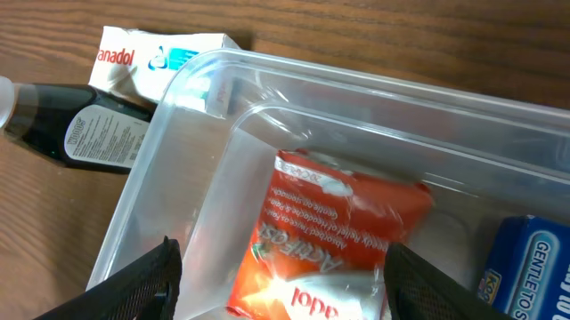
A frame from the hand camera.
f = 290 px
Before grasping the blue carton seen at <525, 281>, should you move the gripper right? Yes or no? yes
